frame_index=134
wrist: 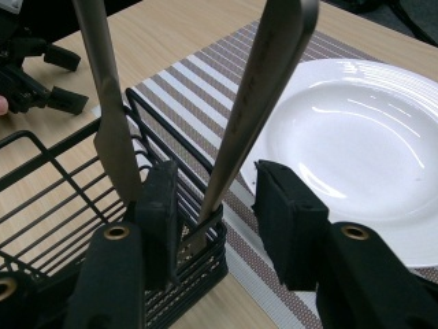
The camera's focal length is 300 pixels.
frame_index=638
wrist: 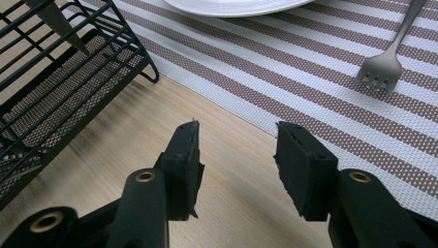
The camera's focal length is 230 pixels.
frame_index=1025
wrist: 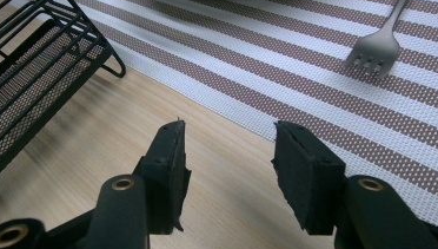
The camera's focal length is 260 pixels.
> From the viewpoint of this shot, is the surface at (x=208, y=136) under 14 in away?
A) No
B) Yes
B
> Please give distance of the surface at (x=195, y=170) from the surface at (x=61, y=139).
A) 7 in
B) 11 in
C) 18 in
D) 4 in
D
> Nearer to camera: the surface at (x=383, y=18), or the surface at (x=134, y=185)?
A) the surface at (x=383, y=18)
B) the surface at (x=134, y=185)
B
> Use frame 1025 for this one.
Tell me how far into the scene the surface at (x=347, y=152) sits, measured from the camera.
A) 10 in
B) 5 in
B
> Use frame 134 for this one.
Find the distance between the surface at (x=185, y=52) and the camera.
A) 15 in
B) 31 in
A
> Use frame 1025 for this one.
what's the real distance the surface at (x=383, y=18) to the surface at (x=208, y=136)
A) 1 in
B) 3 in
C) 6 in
C
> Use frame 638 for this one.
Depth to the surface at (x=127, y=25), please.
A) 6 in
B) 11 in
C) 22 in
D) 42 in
A
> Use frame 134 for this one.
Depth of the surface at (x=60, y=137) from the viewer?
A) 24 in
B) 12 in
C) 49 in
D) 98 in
B
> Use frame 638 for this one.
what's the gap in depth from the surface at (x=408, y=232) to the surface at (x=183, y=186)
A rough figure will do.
1 in
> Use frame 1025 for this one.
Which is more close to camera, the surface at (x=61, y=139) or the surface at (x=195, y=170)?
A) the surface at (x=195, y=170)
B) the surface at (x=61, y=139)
A
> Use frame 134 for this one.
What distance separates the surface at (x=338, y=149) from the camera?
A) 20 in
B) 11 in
B
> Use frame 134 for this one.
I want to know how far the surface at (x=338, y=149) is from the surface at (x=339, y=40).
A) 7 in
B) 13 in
A
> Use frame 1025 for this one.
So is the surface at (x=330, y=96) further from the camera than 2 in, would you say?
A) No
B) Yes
B
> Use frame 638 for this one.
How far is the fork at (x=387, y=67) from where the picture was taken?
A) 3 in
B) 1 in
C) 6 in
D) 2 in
C
